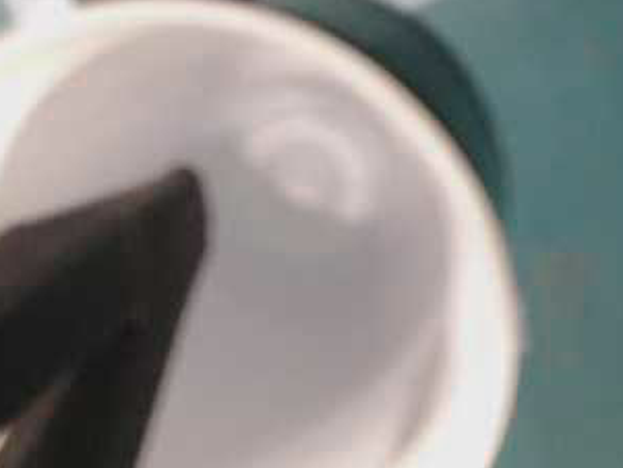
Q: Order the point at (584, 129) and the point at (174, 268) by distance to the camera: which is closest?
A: The point at (174, 268).
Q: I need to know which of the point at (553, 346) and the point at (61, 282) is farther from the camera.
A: The point at (553, 346).
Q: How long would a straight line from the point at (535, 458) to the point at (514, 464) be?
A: 0.5 centimetres.
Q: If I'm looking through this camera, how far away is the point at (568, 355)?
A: 31.6 centimetres.
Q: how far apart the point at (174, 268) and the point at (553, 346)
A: 17.9 centimetres.
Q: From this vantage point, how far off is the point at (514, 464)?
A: 32.1 centimetres.
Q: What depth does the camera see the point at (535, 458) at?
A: 31.9 centimetres.
